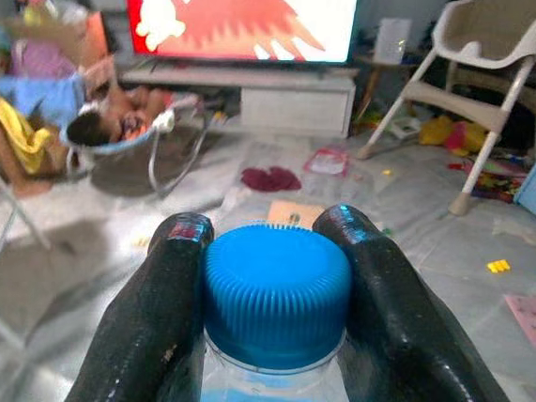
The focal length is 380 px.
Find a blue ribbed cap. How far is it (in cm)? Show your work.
Position in the image: (276, 281)
Edge pixels: (204, 290), (346, 305)
Size in pixels = sqrt((346 - 204)**2 + (305 - 290)**2) = 143 px
Physical size ~ 2.6 cm
Depth = focal length * physical size / size in pixels = 380 * 2.6 / 143 = 6.9 cm
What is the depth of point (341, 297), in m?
0.068
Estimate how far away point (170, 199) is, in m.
1.510
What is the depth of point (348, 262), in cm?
7.4
